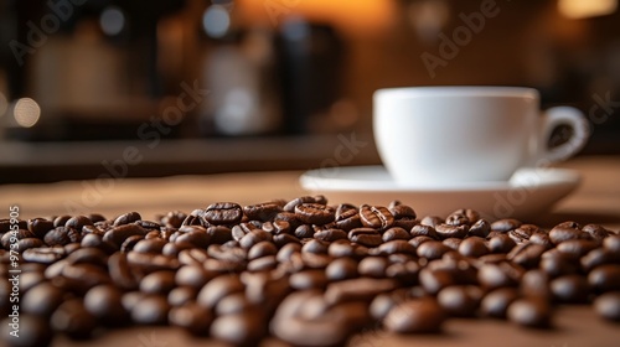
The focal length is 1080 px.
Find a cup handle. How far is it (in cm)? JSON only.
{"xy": [554, 123], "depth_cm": 52.8}
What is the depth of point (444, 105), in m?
0.478
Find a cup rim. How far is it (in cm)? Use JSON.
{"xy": [459, 91], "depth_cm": 48.3}
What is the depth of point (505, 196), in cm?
42.3
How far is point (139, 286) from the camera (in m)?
0.316
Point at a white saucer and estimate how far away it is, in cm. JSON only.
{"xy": [447, 198], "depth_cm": 41.9}
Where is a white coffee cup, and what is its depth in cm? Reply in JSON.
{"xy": [468, 131], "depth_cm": 47.9}
